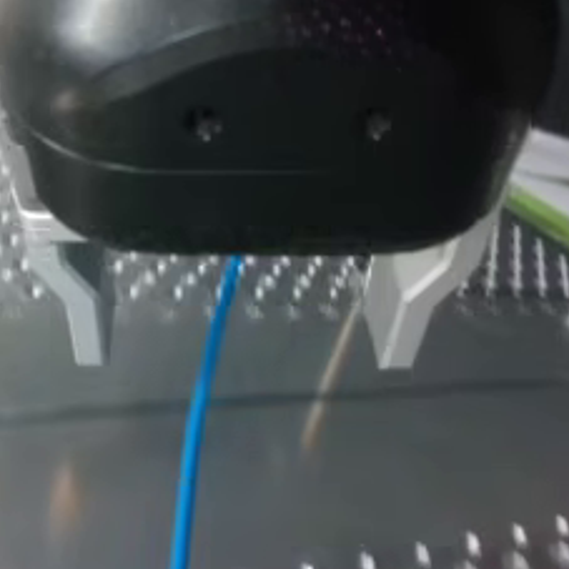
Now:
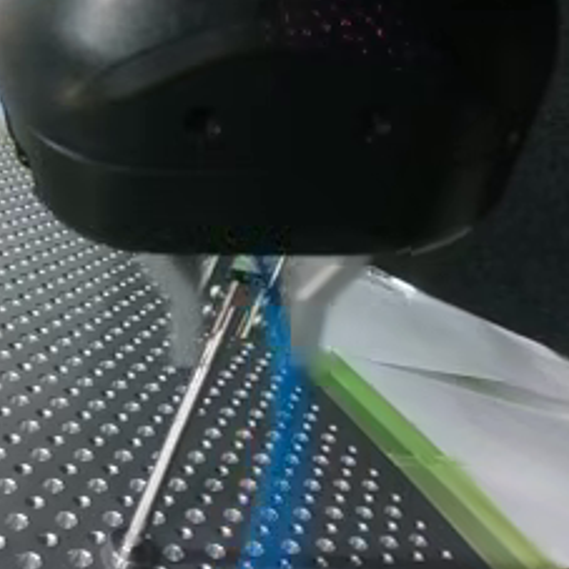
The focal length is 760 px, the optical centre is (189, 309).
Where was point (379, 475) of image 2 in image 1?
[544, 244]
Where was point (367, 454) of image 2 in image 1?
[529, 232]
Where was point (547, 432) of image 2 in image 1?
out of view
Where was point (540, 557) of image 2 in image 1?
out of view
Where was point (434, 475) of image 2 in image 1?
out of view
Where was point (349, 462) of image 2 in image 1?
[516, 237]
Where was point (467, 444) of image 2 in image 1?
out of view
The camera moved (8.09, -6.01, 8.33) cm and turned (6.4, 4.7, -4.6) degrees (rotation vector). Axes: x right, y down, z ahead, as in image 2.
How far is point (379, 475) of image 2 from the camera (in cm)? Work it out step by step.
Match in image 1: (544, 244)
Lens distortion: small
Corrected for the turn = (544, 244) rotated by (-6.4, -4.7, 4.6) degrees = (471, 355)
Disparity in y = 355 - 475 = -120 px
Pixels from centre = 355 - 309 = 46 px
Depth = (focal length × move down - pixels from centre × move ahead) / disparity = (760 × (-6.01) - 46 × 8.33) / (-120) = (-4567.6 - 383.18) / (-120) = -4950.78 / (-120) = 41.3 cm
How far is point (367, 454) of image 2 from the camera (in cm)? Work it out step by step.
Match in image 1: (529, 232)
Lens distortion: small
Corrected for the turn = (529, 232) rotated by (-6.4, -4.7, 4.6) degrees = (457, 342)
Disparity in y = 342 - 454 = -112 px
Pixels from centre = 342 - 309 = 33 px
Depth = (focal length × move down - pixels from centre × move ahead) / disparity = (760 × (-6.01) - 33 × 8.33) / (-112) = (-4567.6 - 274.89) / (-112) = -4842.49 / (-112) = 43.2 cm
